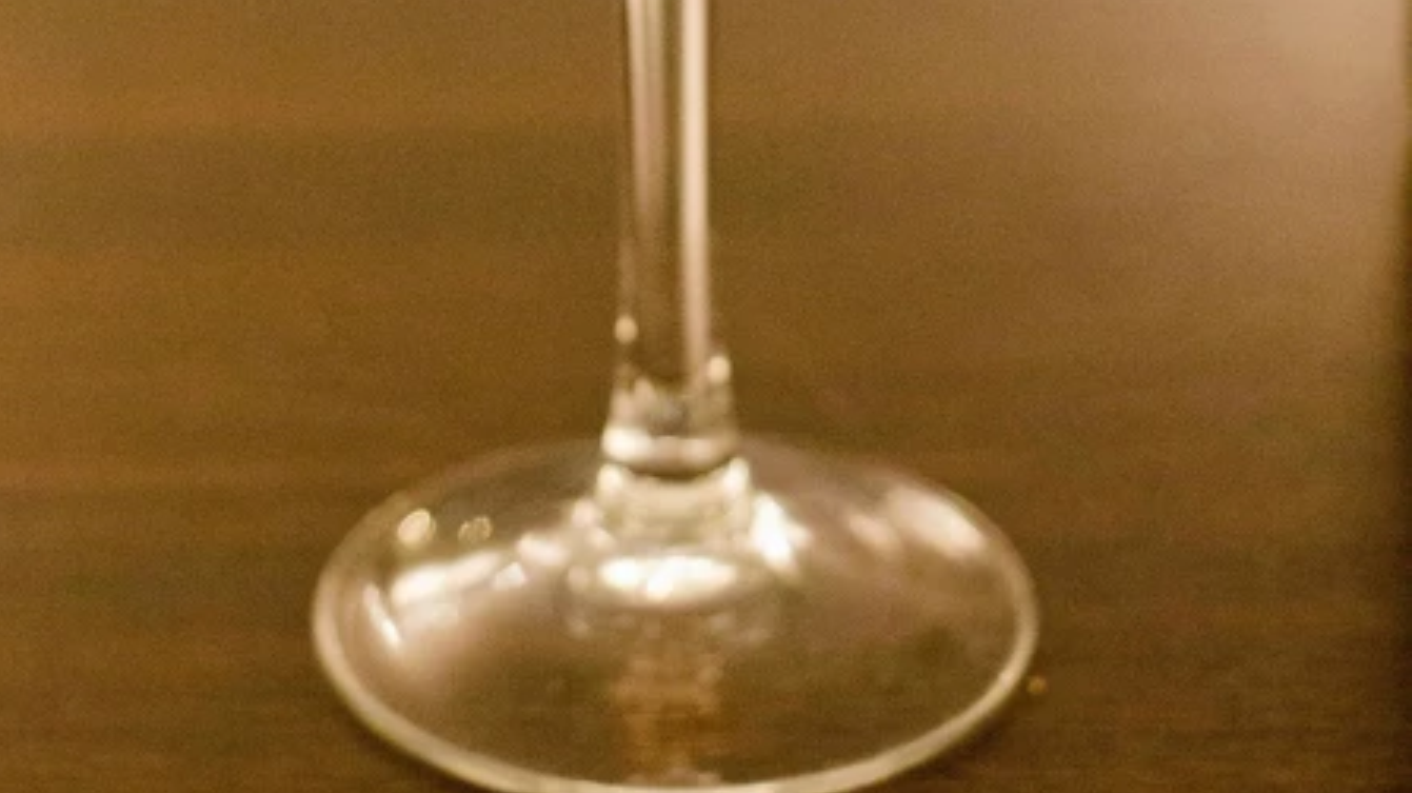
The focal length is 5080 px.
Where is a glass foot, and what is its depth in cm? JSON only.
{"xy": [674, 627], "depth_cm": 48.5}
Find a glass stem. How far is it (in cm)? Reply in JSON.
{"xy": [664, 162], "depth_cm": 49.4}
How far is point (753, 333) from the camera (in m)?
0.53
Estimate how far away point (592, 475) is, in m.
0.50
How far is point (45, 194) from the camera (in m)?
0.55
